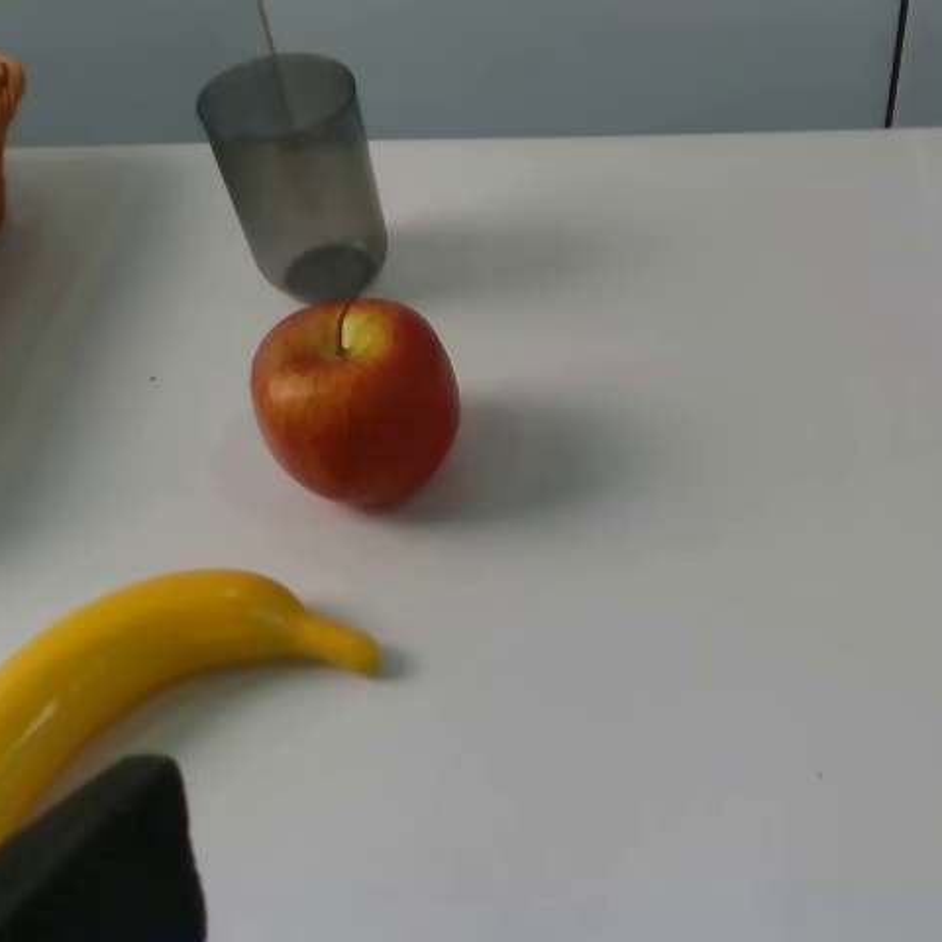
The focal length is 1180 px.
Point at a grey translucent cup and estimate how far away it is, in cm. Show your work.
Pixel: (293, 171)
Edge pixels: (230, 193), (369, 164)
Span in pixels = √((369 − 230)² + (193 − 164)²) = 142 px
Real span ≈ 6.4 cm
Depth = focal length × real span / span in pixels = 1180 × 6.4 / 142 = 53.2 cm
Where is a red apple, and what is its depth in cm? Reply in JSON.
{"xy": [356, 403], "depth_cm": 43.7}
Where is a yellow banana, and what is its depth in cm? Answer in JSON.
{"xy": [136, 654], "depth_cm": 41.3}
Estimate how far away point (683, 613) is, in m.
0.44
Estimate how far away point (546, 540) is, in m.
0.47
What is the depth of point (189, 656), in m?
0.42
